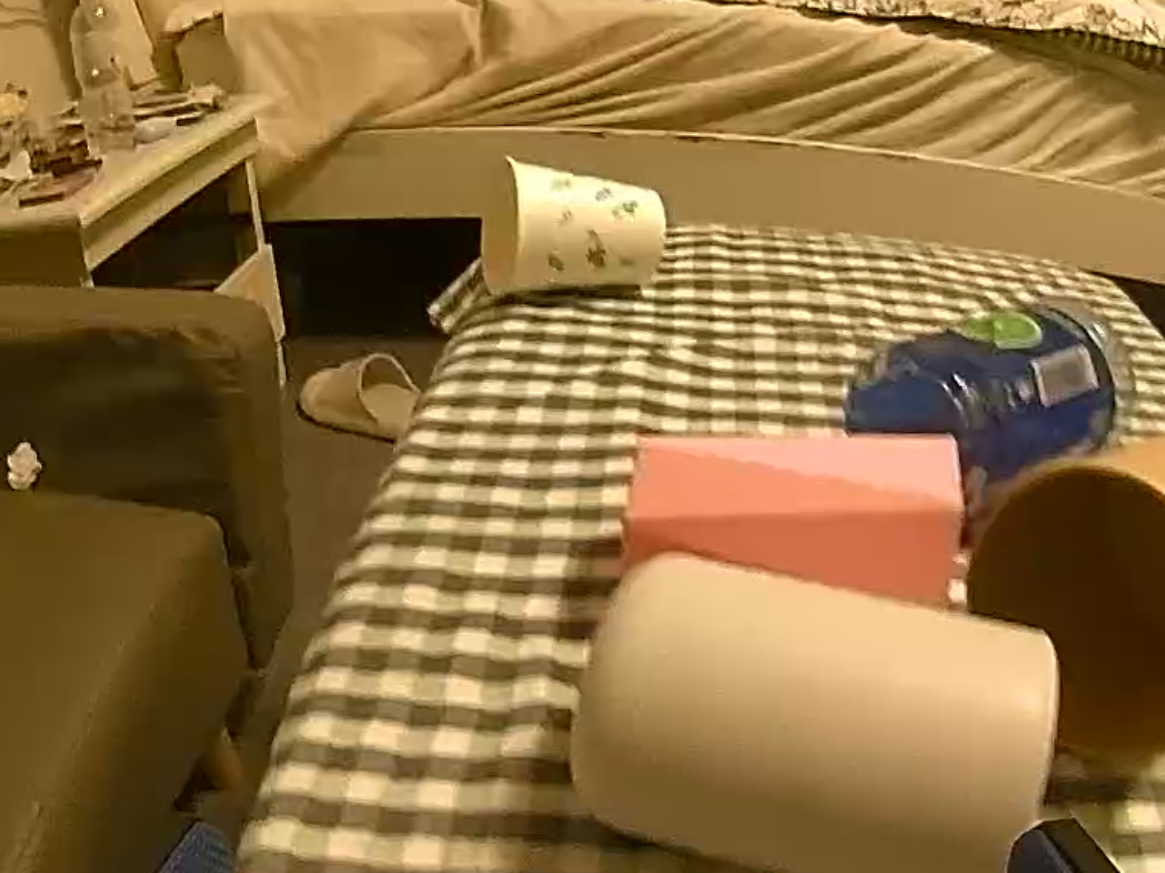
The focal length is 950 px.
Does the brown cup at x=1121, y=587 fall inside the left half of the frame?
no
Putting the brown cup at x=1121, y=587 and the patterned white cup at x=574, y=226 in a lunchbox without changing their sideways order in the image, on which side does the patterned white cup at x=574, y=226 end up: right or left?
left
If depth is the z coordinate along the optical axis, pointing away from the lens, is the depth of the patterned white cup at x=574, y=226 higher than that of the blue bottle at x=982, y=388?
yes
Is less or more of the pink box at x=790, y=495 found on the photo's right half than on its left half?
more
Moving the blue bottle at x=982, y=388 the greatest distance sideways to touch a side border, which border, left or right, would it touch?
left
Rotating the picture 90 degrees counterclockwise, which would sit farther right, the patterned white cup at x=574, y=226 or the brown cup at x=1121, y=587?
the brown cup
